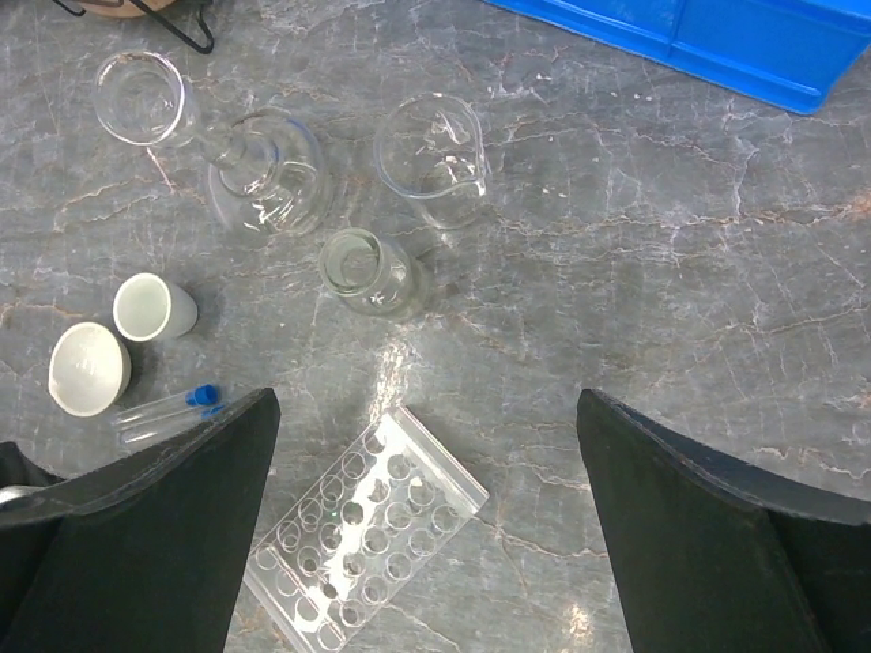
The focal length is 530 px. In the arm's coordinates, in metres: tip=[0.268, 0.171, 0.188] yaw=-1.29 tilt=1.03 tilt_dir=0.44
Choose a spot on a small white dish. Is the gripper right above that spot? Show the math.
Small white dish: at (89, 367)
Spot straight below the gripper: (503, 404)
Gap right in the image ≈ -0.292 m
Gap up in the image ≈ 0.029 m
Image right, in the arm's axes = (cos(yaw), sin(yaw)) = (cos(-1.29), sin(-1.29)) = (0.277, -0.961)
Image up, in the arm's axes = (-sin(yaw), cos(yaw)) = (0.961, 0.277)
Move = gap right * image right + gap up * image up = -0.292 * (0.277, -0.961) + 0.029 * (0.961, 0.277) = (-0.053, 0.289) m
Target = tip + move = (0.268, 0.171) + (-0.053, 0.289) = (0.215, 0.460) m
Length of the move = sqrt((-0.053)^2 + 0.289^2) = 0.294 m
Lined up (within 0.02 m)? 0.294 >= 0.02, so no
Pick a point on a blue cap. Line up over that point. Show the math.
Blue cap: at (207, 393)
Spot straight below the gripper: (503, 404)
Gap right in the image ≈ -0.196 m
Gap up in the image ≈ 0.009 m
Image right, in the arm's axes = (cos(yaw), sin(yaw)) = (cos(-1.29), sin(-1.29)) = (0.277, -0.961)
Image up, in the arm's axes = (-sin(yaw), cos(yaw)) = (0.961, 0.277)
Move = gap right * image right + gap up * image up = -0.196 * (0.277, -0.961) + 0.009 * (0.961, 0.277) = (-0.046, 0.191) m
Target = tip + move = (0.268, 0.171) + (-0.046, 0.191) = (0.222, 0.362) m
Length of the move = sqrt((-0.046)^2 + 0.191^2) = 0.196 m
Already lined up (within 0.02 m)? 0.196 >= 0.02, so no
